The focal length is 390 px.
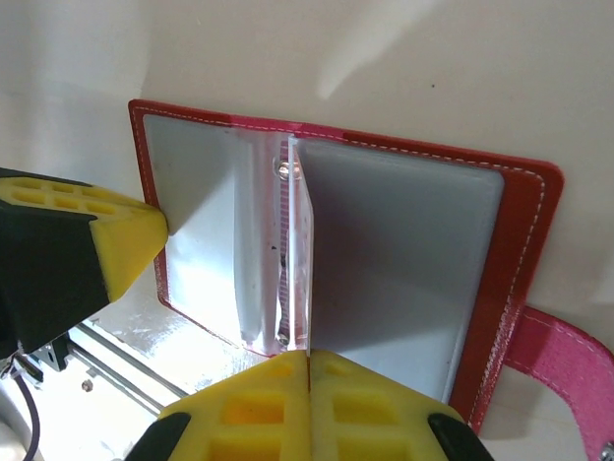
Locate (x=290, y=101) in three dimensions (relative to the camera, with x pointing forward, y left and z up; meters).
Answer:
(0.124, 0.005, 0.041)

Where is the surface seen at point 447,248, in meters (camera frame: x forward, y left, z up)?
(0.107, -0.039, -0.005)

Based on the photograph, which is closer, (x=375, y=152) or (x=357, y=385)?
(x=357, y=385)

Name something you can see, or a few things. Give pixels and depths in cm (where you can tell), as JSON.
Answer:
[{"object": "clear sleeve", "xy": [294, 242]}, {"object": "card holder", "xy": [502, 292], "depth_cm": 10.6}]

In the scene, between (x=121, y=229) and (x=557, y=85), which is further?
(x=121, y=229)

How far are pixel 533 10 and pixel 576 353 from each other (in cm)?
8.6

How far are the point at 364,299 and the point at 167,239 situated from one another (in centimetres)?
10.1

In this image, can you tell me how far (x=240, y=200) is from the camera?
144mm

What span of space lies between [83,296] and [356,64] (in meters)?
0.127

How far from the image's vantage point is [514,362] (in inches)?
4.47

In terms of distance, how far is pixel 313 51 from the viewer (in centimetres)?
11.4

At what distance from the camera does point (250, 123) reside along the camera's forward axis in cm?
13.3

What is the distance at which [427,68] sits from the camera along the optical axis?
100 millimetres

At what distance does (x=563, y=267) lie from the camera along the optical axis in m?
0.099

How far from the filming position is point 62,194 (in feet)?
0.494

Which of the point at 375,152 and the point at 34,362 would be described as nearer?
the point at 375,152

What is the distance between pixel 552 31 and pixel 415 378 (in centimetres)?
10.3

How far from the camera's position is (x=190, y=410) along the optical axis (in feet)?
0.210
